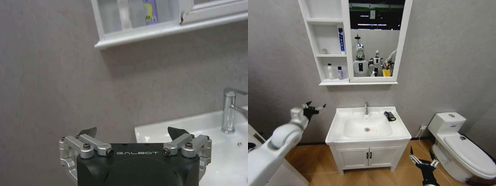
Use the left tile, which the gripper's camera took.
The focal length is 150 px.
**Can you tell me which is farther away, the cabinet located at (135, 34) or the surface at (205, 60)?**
The surface at (205, 60), I'd say.

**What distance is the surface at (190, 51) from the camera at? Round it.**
Depth: 63 cm.

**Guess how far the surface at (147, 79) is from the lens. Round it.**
Somewhere near 65 cm.

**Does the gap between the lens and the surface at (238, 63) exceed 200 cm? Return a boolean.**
False

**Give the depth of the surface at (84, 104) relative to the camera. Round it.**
About 68 cm.

